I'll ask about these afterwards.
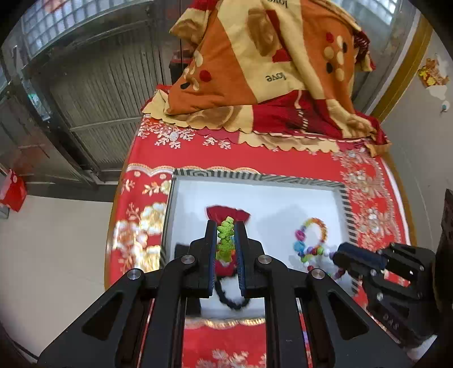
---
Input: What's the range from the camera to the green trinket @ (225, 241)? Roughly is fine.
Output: The green trinket @ (225, 241) appears at a camera distance of 0.12 m.
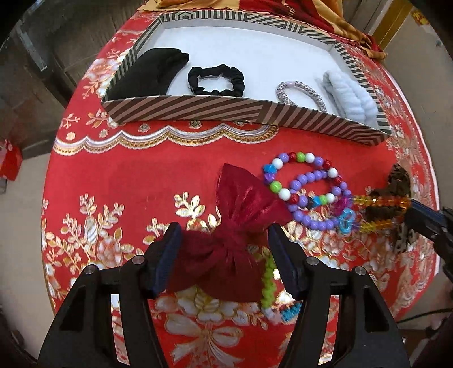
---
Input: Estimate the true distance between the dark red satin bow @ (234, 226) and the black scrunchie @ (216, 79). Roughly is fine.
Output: The Euclidean distance from the dark red satin bow @ (234, 226) to the black scrunchie @ (216, 79) measures 0.16 m.
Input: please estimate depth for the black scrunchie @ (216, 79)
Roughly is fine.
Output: The range from the camera to the black scrunchie @ (216, 79) is 0.17 m.
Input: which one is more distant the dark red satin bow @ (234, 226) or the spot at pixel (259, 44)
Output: Comparing the dark red satin bow @ (234, 226) with the spot at pixel (259, 44), the object at greater depth is the spot at pixel (259, 44).
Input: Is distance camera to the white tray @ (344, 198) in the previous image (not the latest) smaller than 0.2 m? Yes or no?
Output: No
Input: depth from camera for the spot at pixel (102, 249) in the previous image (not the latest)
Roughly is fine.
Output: From where the picture was taken, the spot at pixel (102, 249) in the previous image (not the latest) is about 0.94 m away.
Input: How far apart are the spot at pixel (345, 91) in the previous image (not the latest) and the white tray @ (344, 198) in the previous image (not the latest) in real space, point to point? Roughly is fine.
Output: The distance of the spot at pixel (345, 91) in the previous image (not the latest) from the white tray @ (344, 198) in the previous image (not the latest) is about 0.34 m.
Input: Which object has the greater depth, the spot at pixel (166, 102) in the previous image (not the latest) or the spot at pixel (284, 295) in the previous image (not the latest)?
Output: Of the spot at pixel (166, 102) in the previous image (not the latest) and the spot at pixel (284, 295) in the previous image (not the latest), the one with the larger depth is the spot at pixel (166, 102) in the previous image (not the latest).
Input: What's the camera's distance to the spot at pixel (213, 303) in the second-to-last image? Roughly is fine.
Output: The distance from the camera to the spot at pixel (213, 303) in the second-to-last image comes out to 0.22 m.
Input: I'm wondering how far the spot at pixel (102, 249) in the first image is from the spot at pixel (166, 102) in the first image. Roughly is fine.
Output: The spot at pixel (166, 102) in the first image and the spot at pixel (102, 249) in the first image sit about 1.11 m from each other.
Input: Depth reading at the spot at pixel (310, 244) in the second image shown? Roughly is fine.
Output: The camera sees the spot at pixel (310, 244) in the second image shown at a depth of 0.14 m.
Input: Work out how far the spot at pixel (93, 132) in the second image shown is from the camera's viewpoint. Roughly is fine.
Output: The spot at pixel (93, 132) in the second image shown is at a depth of 0.15 m.
